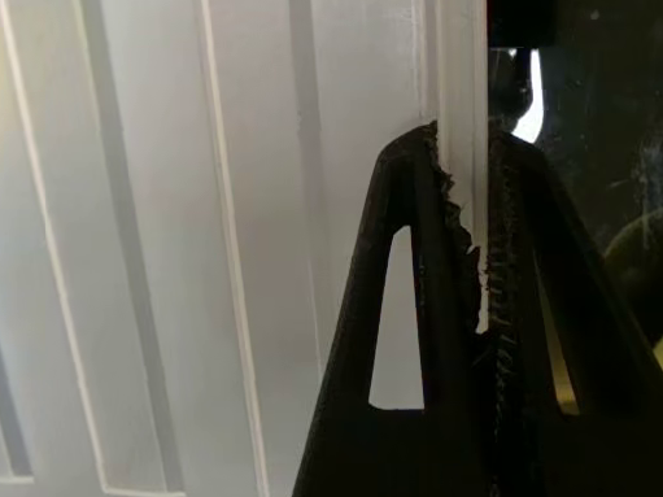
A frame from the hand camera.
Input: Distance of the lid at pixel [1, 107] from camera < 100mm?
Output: No
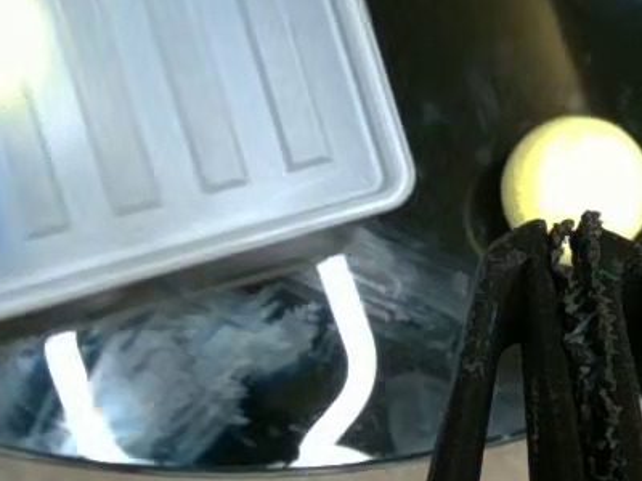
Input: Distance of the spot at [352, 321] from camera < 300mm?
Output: No
